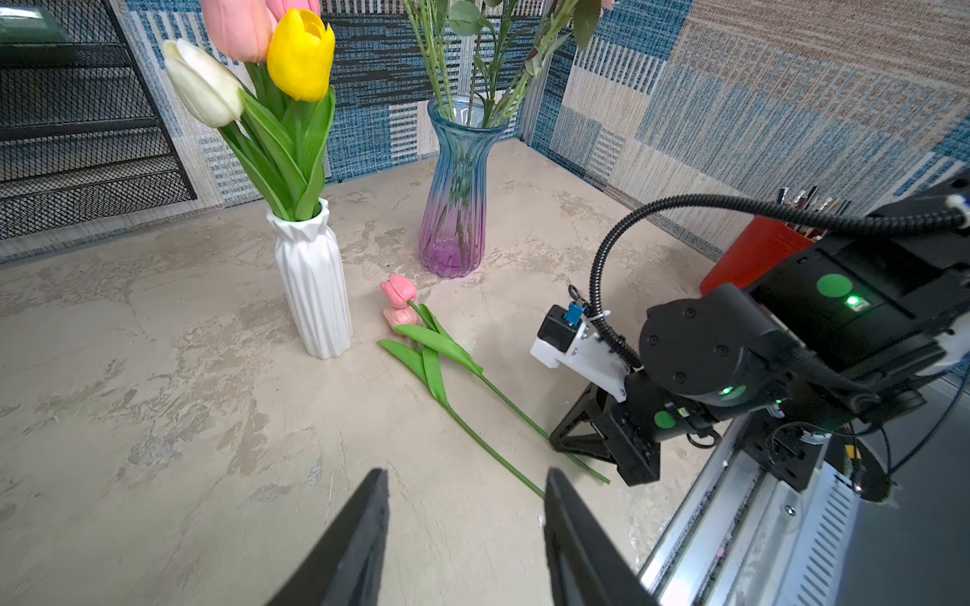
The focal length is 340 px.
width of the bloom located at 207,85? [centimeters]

2.9cm.

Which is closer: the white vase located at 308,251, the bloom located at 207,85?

The bloom.

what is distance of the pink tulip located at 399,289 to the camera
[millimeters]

423mm.

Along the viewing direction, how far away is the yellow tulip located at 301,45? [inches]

6.9in.

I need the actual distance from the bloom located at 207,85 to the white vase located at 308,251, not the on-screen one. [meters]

0.140m.

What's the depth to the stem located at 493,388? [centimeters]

40.9cm.

